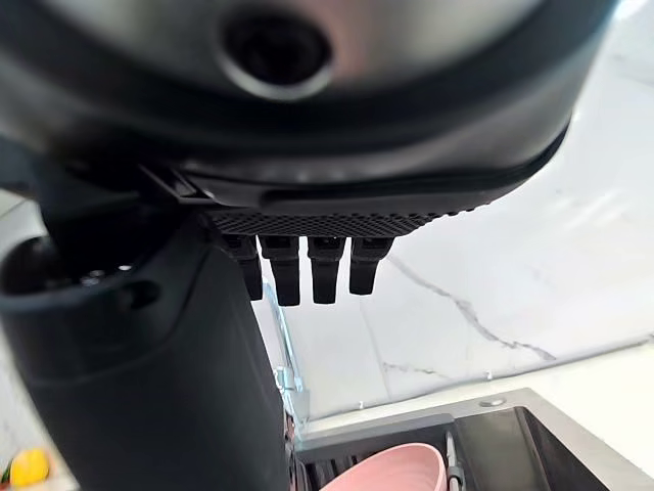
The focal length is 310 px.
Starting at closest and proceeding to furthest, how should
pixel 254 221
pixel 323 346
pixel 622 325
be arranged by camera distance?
pixel 254 221 → pixel 622 325 → pixel 323 346

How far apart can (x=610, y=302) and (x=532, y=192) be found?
18.4cm

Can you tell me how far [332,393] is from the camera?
568mm

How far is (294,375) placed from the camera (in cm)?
59.1

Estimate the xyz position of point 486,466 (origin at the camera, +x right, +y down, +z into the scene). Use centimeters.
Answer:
(13.5, 17.7, 25.6)

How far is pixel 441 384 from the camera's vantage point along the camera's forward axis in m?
0.49

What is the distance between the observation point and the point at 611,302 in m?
0.42

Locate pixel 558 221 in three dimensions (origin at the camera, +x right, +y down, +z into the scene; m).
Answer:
(0.344, -0.050, 0.452)

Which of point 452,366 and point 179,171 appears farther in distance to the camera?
point 452,366

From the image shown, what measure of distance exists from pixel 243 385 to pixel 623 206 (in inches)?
22.49

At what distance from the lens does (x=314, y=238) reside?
138mm

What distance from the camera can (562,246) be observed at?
448 mm

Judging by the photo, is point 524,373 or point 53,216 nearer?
point 53,216

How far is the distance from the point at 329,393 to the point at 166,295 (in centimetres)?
57.8

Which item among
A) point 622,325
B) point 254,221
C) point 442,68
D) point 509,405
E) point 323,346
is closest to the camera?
point 442,68

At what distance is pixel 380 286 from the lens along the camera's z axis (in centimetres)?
54.5

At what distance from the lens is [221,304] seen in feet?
0.20

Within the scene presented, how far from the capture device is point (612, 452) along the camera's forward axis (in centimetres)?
18.8

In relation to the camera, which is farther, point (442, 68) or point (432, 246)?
point (432, 246)

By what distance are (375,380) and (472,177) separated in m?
0.53

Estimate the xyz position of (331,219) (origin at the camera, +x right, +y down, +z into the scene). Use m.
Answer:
(0.002, -0.010, 0.082)

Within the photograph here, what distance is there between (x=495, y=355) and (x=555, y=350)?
0.08m
